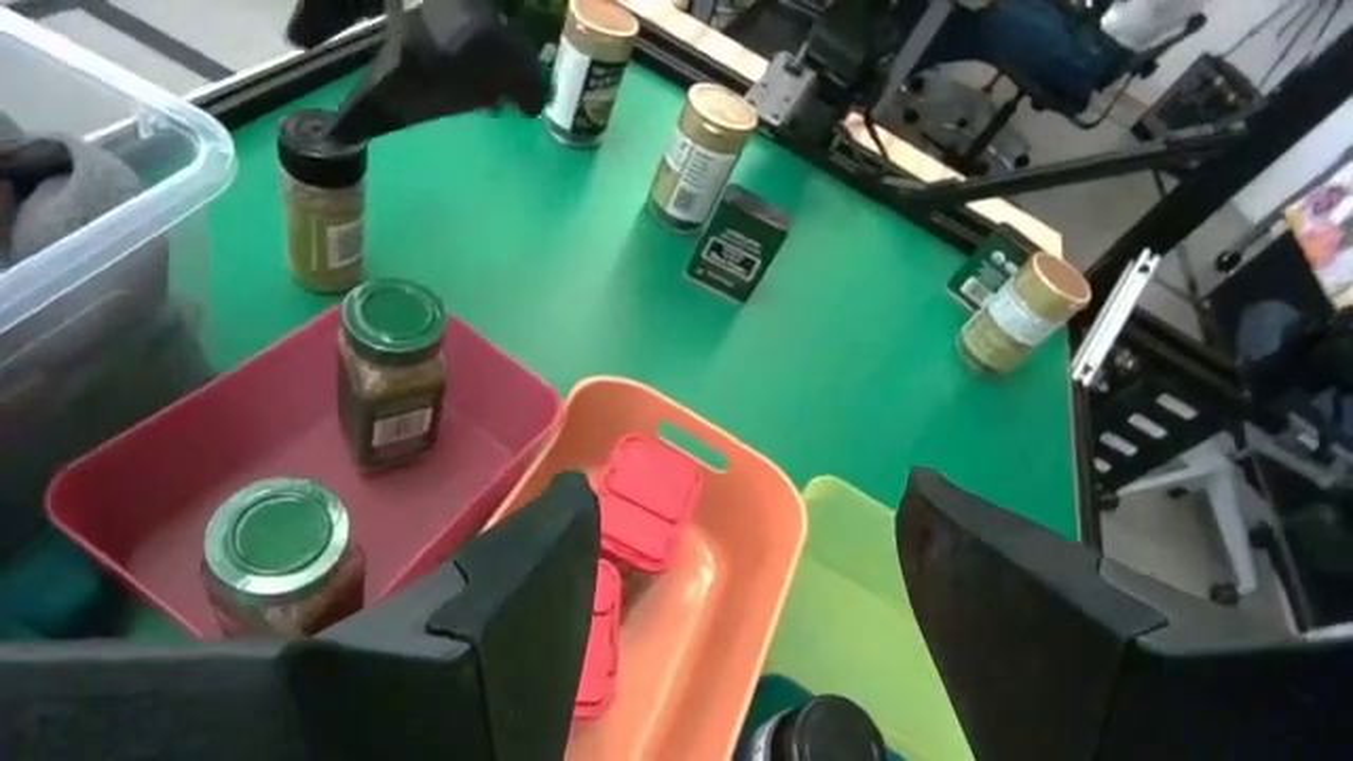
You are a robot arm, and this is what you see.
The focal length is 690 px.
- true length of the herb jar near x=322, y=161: 10.9 cm
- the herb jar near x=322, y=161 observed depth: 36.0 cm
